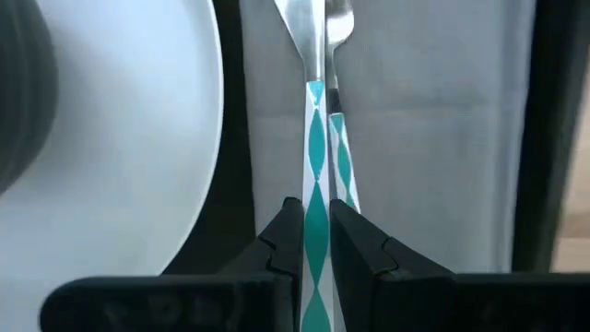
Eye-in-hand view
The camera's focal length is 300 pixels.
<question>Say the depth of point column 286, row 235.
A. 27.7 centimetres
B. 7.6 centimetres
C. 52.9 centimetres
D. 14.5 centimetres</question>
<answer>B</answer>
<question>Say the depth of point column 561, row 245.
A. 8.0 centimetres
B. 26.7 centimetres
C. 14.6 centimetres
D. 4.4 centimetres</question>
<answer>C</answer>
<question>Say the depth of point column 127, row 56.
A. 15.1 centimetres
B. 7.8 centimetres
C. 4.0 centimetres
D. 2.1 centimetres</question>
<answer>A</answer>
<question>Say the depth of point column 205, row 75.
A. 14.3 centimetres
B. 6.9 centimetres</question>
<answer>A</answer>
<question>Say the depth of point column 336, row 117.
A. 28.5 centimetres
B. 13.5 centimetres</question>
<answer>B</answer>
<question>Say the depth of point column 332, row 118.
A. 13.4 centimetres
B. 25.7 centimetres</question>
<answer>A</answer>
